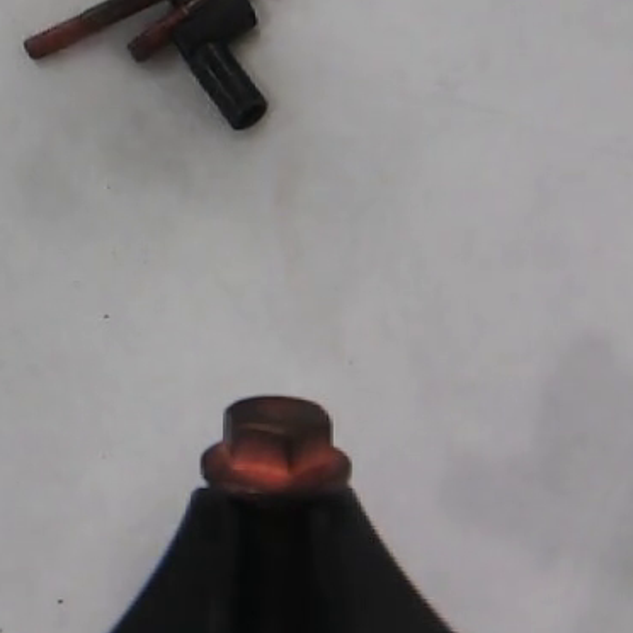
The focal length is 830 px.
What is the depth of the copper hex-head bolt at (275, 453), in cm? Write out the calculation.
Actual size ≈ 1.3 cm
Opposite edges: (275, 397), (275, 494)
Size in pixels = 494 - 397 = 97 px
Depth = focal length × actual size / size in pixels = 830 × 1.3 / 97 = 11.1 cm
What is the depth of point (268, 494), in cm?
10.4
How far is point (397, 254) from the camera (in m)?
0.334
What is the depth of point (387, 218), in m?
0.338
